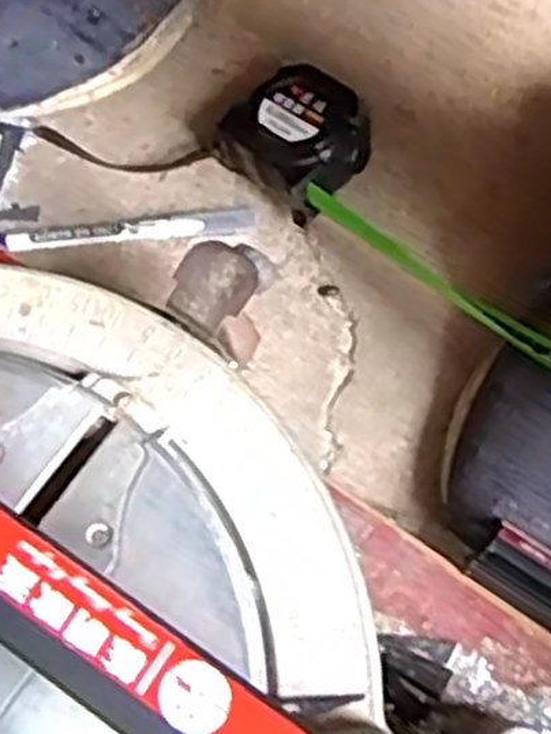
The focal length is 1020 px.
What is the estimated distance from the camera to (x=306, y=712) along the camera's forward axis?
383 mm

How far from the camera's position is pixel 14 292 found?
1.458 ft

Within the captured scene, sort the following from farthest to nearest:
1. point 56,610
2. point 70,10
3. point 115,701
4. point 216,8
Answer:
point 216,8 → point 70,10 → point 115,701 → point 56,610

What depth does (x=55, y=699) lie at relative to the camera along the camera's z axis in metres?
0.374

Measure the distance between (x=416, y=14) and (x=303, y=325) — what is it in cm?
19.9

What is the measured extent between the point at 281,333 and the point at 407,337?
0.065 metres

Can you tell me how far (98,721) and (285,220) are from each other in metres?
0.285

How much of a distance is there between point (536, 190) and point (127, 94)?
23.2 cm

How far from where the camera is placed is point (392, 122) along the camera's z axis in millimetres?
568

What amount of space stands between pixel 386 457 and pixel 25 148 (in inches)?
10.50

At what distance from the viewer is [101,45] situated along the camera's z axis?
1.813 feet

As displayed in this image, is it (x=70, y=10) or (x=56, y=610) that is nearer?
(x=56, y=610)

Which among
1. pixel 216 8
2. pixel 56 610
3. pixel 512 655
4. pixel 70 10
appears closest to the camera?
pixel 56 610

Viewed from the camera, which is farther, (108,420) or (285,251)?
(285,251)

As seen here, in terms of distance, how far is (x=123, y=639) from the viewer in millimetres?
327

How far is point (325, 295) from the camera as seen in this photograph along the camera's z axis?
21.17 inches

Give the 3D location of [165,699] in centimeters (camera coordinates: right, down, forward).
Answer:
(-3.5, 10.7, 32.0)

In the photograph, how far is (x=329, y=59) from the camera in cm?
58.0

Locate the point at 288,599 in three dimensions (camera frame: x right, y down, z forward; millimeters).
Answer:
(5, 93, 400)

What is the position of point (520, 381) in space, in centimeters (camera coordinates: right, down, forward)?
(11.2, 0.7, 46.9)

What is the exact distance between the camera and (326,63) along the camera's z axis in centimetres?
58.0

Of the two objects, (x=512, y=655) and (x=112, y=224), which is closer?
(x=512, y=655)

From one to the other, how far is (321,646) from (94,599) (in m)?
0.105
